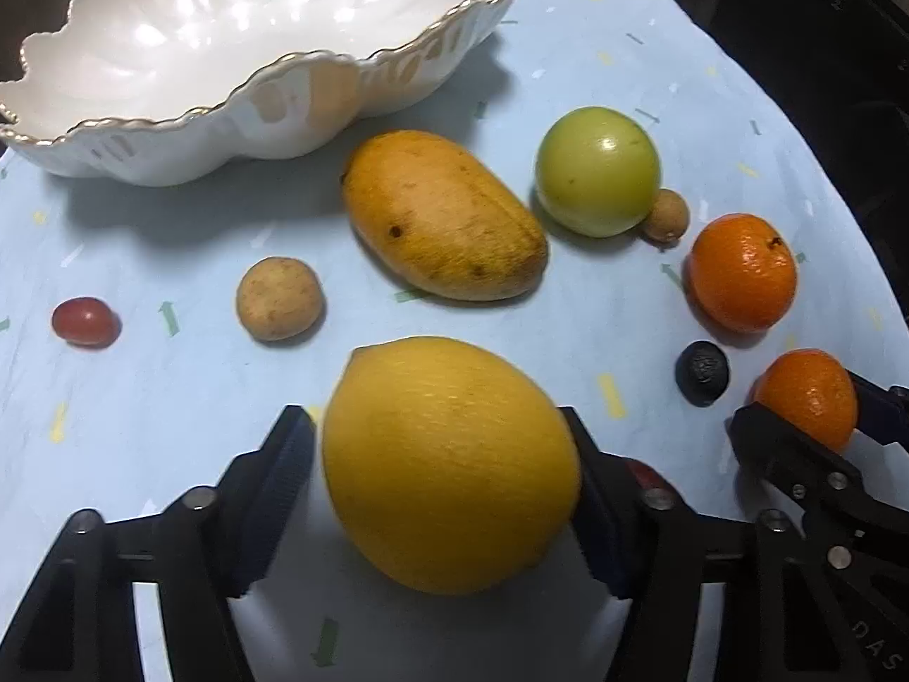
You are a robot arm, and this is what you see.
Q: The white scalloped bowl and the mango at pixel (423, 203): which of them is farther from the lens?
A: The white scalloped bowl
Q: Let me know whether the mango at pixel (423, 203) exceeds 2 cm in width.
A: Yes
Q: Actual length of the mango at pixel (423, 203), please. In centimeters, please.
A: 7.2 cm
Q: Work out how far the red cherry tomato at pixel (82, 321) is from the camera's viewpoint. In centimeters, please.
A: 11.9 cm
Q: So how far is the big yellow lemon at pixel (451, 464) from the mango at pixel (423, 203)? In centimeters, please.
A: 7.8 cm
Q: What's the distance from my viewpoint to the big yellow lemon at pixel (451, 464)? In centimeters, please.
A: 7.3 cm
